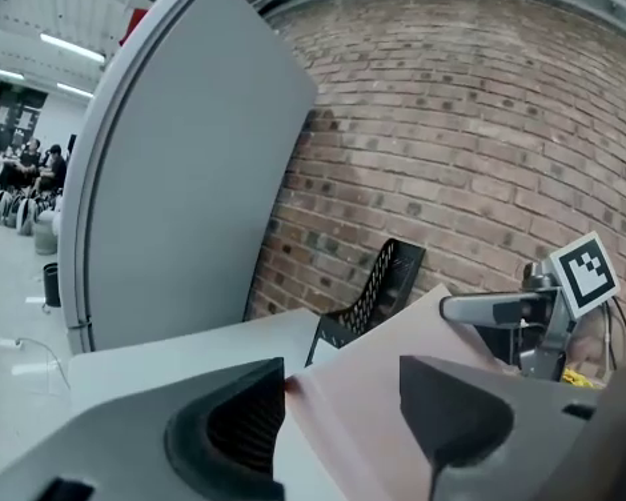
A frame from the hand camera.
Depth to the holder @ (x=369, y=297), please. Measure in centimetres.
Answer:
It's 48.1 cm away.
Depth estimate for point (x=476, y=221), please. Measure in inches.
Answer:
Roughly 16.3 in from the viewpoint.
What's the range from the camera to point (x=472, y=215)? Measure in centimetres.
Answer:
Roughly 42.0 cm from the viewpoint.
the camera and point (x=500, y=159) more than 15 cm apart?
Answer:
Yes
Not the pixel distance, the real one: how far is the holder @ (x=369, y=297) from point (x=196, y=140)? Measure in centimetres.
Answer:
That's roughly 55.8 cm.
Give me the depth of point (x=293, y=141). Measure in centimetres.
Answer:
64.5 cm, roughly.
